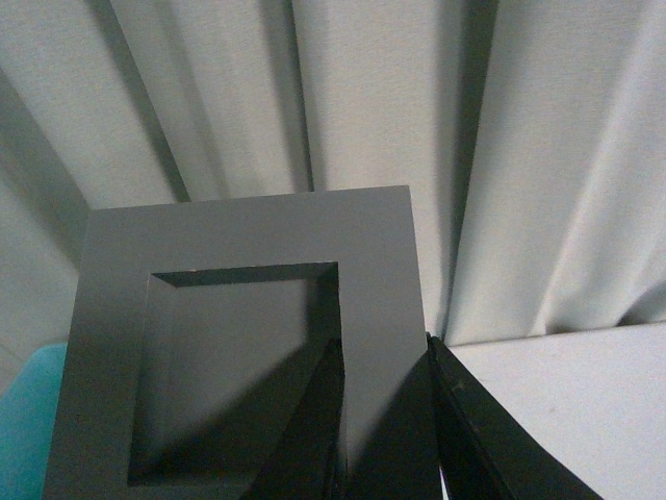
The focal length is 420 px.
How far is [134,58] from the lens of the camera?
0.234m

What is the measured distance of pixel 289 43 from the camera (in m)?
0.237

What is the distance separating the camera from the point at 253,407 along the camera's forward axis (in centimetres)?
10.0

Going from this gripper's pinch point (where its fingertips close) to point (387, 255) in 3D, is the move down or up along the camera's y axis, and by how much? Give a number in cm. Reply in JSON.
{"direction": "up", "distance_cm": 2.2}

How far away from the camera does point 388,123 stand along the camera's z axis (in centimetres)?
26.2

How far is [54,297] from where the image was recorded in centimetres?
36.2

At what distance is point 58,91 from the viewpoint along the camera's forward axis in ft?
0.771

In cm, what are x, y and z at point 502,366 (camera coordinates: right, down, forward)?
(17.1, 11.2, 41.8)

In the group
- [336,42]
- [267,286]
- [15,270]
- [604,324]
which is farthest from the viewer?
[604,324]

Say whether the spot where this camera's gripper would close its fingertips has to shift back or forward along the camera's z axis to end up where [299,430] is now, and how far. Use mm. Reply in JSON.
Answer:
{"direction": "back", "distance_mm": 30}

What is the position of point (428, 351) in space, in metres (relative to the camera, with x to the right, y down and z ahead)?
(0.022, 0.022, 0.095)

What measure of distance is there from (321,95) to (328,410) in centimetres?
20.4

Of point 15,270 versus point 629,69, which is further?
point 15,270

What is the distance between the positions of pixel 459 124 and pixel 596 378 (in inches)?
11.46

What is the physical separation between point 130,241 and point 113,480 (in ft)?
0.179

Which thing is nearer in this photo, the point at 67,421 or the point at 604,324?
the point at 67,421

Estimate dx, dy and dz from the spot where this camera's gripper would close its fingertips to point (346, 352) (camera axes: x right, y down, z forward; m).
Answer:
(-0.005, -0.001, -0.009)

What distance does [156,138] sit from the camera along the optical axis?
280mm

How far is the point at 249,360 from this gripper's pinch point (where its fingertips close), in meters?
0.030

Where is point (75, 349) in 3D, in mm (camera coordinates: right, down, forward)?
(-61, 22, 97)

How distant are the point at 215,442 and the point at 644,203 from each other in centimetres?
36.5

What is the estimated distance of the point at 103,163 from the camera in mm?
269

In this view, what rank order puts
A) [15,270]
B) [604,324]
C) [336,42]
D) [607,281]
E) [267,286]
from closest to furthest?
[267,286]
[336,42]
[15,270]
[607,281]
[604,324]

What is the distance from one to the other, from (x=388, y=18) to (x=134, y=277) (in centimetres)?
19.7

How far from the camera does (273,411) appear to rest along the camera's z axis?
0.100 meters

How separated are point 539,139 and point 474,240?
0.298 feet

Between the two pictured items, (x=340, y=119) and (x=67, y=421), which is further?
(x=340, y=119)
